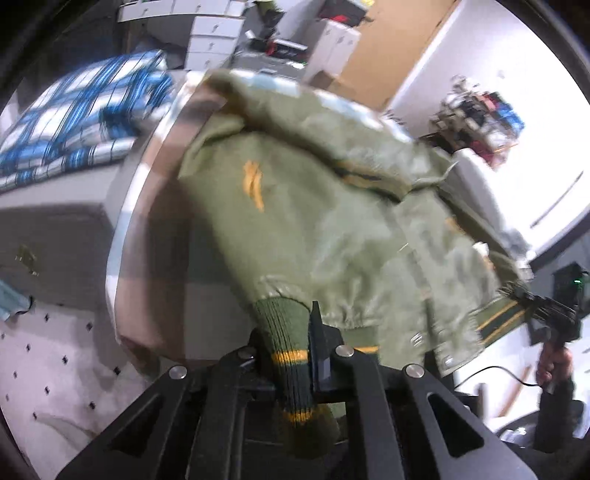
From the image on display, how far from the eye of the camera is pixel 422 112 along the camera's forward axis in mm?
1754

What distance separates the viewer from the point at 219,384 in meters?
0.062

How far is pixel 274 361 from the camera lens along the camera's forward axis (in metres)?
0.077

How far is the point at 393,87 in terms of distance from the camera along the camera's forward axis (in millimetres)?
1838

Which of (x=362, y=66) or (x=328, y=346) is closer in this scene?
(x=328, y=346)

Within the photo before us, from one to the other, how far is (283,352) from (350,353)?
25 mm

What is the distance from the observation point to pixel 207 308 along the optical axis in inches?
6.62

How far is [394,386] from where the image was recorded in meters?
0.064

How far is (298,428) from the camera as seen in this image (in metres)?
0.067

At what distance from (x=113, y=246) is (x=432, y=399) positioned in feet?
0.756

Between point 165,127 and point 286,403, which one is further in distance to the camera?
point 165,127

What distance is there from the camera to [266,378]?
73mm

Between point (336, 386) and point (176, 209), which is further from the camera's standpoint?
point (176, 209)

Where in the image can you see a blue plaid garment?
[73,122]

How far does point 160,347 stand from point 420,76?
9.555ft

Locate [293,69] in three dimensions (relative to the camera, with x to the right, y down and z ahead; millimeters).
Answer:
(-22, -1168, 1116)

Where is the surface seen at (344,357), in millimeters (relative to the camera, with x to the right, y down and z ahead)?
(18, 39, 76)

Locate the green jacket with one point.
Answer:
(302, 221)

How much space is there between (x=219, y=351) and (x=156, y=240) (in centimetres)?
10.8
